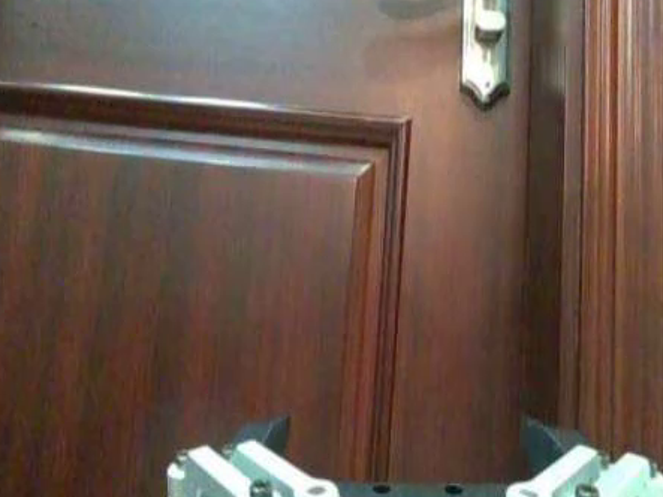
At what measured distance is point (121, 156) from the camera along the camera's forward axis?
46.2cm

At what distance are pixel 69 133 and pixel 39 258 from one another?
0.289ft

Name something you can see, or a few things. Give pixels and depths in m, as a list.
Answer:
- door [183, 309]: 0.439 m

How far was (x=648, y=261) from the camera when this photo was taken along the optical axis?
1.019 ft

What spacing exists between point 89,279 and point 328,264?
21.1 centimetres

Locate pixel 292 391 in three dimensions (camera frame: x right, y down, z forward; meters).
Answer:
(-0.033, 0.092, 0.420)

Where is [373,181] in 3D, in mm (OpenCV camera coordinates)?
(38, -45, 437)

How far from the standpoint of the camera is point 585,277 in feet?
1.073

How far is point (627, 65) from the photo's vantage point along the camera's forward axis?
334 mm

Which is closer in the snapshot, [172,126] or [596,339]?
[596,339]

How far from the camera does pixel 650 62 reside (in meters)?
0.329

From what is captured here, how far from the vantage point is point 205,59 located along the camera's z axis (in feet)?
1.528

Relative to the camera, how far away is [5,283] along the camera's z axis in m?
0.458

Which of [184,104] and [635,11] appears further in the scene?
[184,104]

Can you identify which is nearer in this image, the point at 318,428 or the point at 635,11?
the point at 635,11

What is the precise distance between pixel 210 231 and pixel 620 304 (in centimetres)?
33.3

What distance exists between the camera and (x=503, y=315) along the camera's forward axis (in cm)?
40.9

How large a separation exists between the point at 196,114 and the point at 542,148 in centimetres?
30.6
